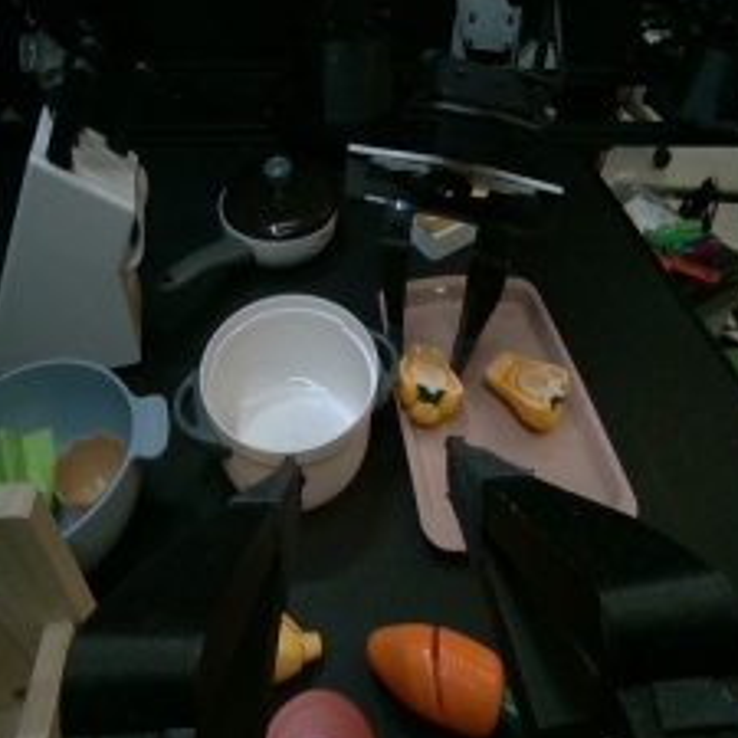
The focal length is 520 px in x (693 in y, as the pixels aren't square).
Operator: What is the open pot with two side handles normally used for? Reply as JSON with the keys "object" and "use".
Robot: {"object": "pot", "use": "cooking food"}
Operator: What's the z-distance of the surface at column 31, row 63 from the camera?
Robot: 813 millimeters.
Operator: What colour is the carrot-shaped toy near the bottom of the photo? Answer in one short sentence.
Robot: The carrot-shaped toy is orange.
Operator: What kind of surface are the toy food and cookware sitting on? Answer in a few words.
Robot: A dark tabletop
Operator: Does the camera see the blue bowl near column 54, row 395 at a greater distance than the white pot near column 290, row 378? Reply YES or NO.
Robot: NO.
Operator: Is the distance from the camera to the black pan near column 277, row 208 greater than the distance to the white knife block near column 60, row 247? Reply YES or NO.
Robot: YES.
